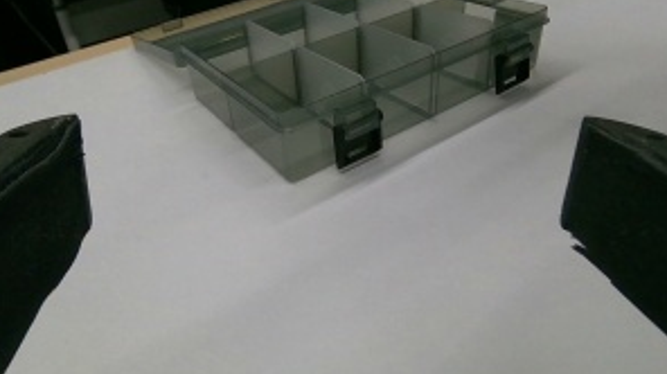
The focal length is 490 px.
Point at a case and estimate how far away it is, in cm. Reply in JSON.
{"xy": [332, 66], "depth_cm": 26.7}
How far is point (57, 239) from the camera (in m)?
0.076
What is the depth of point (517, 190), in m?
0.226
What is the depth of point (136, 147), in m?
0.294
